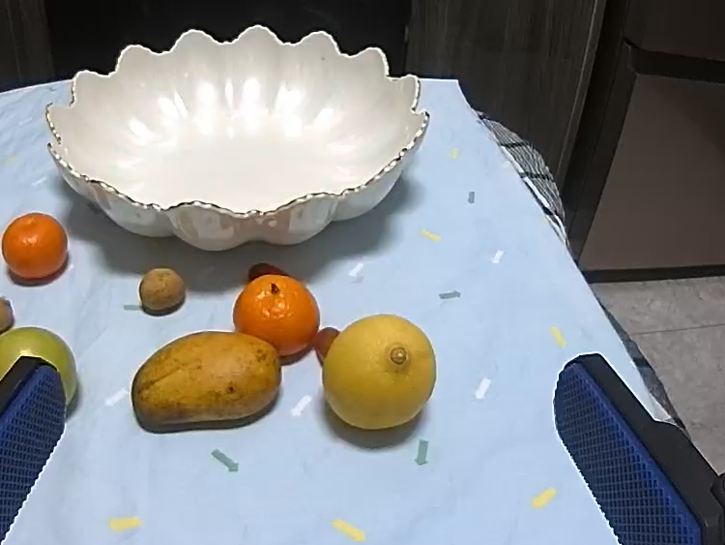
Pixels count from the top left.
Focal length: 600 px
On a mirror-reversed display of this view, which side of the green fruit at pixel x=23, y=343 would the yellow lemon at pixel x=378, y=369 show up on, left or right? left
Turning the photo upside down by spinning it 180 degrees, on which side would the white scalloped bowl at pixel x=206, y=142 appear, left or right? right
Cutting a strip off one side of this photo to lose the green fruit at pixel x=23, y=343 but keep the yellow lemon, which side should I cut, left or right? left
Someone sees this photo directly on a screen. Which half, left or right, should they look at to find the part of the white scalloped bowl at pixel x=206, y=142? left
